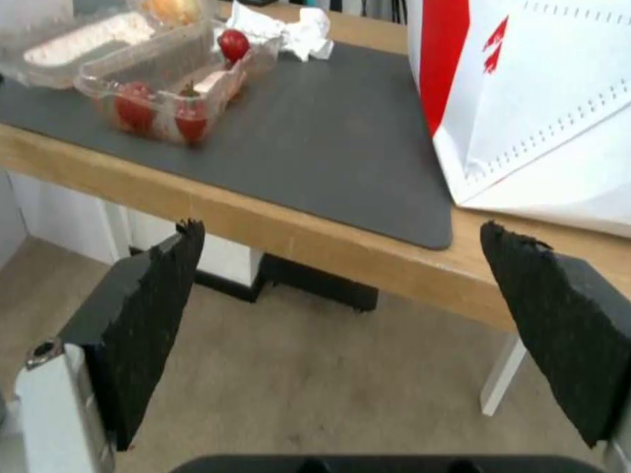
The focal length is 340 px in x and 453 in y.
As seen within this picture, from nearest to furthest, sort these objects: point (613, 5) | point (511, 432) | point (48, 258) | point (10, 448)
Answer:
point (10, 448) < point (613, 5) < point (511, 432) < point (48, 258)

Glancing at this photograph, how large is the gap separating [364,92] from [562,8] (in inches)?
8.52

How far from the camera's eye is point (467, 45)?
20.5cm

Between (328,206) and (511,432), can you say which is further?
(511,432)

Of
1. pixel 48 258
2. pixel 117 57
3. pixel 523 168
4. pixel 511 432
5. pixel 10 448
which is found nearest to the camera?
pixel 10 448

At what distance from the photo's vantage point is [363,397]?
3.306ft

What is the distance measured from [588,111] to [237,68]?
24.9cm

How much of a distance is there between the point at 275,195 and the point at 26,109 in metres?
0.213

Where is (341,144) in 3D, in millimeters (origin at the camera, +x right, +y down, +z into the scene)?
(22, -59, 288)

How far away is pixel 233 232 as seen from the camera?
0.745ft

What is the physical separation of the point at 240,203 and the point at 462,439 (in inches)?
38.76

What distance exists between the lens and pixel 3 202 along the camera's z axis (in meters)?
1.247

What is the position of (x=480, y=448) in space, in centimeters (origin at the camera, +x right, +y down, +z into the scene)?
(46.6, 44.9, 95.2)

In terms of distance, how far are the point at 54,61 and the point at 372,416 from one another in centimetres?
92.8

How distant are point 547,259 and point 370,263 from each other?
0.120 meters

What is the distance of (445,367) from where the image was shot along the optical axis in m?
1.116

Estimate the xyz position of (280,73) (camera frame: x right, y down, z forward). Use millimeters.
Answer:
(-40, -142, 391)

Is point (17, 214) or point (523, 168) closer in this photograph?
point (523, 168)

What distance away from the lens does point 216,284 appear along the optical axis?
48.03 inches

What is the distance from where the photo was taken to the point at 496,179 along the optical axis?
219 mm

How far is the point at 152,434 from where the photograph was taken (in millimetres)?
877

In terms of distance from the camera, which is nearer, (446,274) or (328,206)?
(446,274)

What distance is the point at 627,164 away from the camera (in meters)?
0.197
